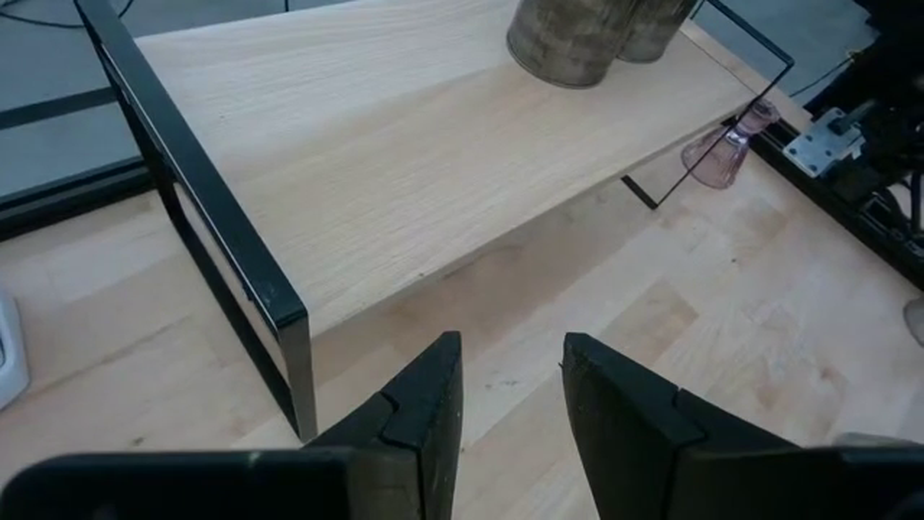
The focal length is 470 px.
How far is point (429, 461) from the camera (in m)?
0.066
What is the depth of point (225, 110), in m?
0.235
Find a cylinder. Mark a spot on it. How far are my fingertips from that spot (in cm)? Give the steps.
Where the fingertips would meet: at (509, 347), depth ≈ 11.0 cm
Cylinder: at (566, 35), depth ≈ 28.6 cm
Forward = object depth − fingertip depth = 28.6 − 11.0 = 17.6 cm
Right of the fingertips ≈ 5.2 cm
Down from the fingertips ≈ -16.1 cm
Straight-line distance = √(forward² + right² + down²) = √(17.6² + 5.2² + (-16.1)²) = 24.4 cm
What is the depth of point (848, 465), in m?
0.035
